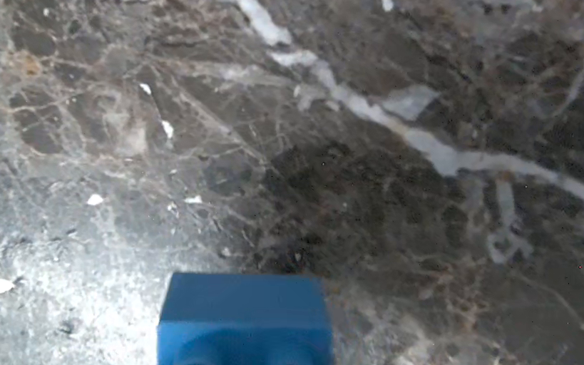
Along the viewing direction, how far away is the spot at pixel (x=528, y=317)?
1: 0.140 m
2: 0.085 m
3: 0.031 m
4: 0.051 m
1: 0.140 m
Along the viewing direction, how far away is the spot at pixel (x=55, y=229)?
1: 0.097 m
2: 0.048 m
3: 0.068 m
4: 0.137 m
4: 0.137 m
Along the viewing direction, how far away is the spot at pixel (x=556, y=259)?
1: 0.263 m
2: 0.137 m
2: 0.137 m
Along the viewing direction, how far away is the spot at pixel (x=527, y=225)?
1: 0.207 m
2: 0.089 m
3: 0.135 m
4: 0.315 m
3: 0.135 m
